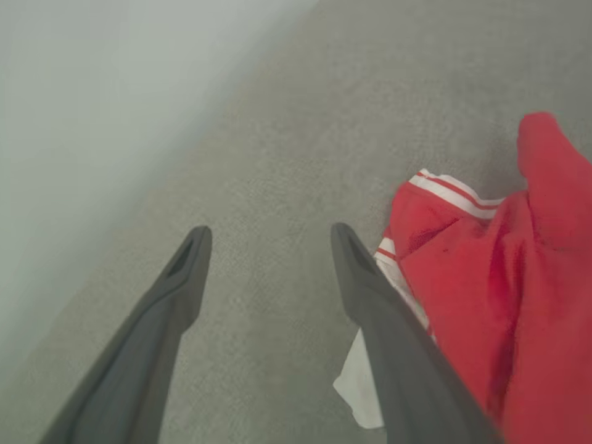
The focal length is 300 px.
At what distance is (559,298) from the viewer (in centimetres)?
15.1

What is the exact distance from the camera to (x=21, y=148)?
0.308 meters

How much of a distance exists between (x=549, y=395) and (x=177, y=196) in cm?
32.2

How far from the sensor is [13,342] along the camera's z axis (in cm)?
41.7

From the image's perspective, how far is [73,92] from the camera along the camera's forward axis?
317mm

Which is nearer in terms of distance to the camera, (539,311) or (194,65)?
(539,311)

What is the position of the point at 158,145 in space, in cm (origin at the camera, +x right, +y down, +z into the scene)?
(-20.3, -11.3, 43.5)

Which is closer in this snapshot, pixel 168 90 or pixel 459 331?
pixel 459 331

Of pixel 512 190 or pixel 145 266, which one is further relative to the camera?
pixel 145 266

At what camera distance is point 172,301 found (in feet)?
0.244

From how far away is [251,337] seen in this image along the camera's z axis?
0.230 meters

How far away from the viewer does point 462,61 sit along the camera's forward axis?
320 mm

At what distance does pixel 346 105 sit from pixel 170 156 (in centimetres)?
28.8

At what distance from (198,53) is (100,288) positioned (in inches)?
12.92

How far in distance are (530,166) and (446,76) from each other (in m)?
0.164

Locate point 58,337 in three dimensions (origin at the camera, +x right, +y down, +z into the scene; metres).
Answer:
(-0.223, 0.109, 0.271)

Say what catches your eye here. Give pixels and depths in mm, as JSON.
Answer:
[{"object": "garment", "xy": [558, 295], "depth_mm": 152}]

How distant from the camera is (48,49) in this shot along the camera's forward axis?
0.280 metres
